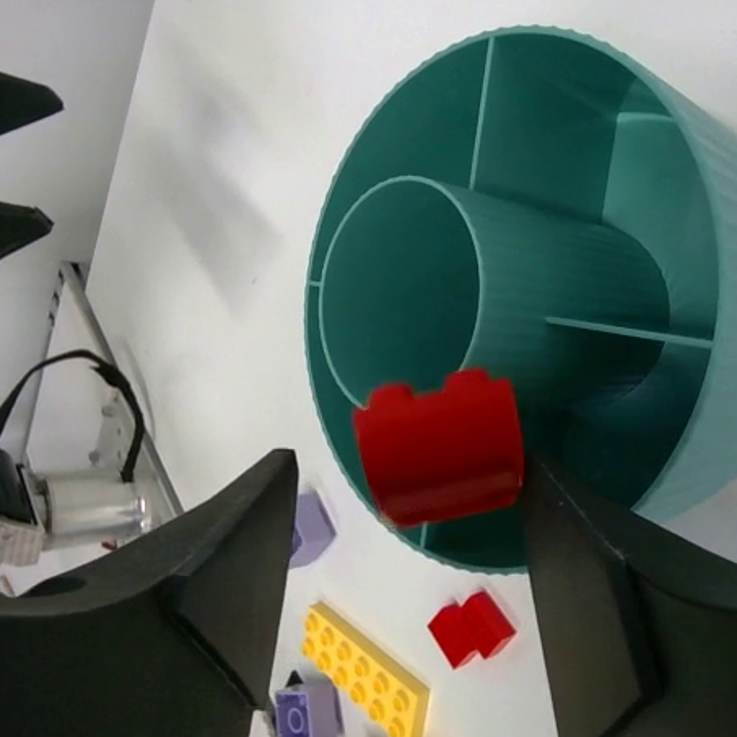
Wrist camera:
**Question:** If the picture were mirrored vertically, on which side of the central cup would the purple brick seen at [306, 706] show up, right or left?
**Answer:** left

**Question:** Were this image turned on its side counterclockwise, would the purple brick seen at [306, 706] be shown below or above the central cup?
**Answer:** below

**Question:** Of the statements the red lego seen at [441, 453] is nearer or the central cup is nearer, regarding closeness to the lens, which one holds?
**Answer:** the red lego is nearer

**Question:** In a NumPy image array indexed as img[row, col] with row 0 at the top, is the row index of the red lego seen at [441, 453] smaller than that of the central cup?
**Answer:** no

